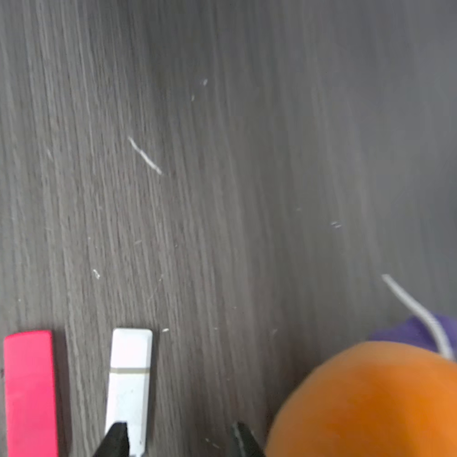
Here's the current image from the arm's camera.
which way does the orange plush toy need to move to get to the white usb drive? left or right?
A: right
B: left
B

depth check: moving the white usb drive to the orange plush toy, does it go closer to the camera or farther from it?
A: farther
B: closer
B

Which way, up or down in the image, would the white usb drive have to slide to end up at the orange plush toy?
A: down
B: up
A

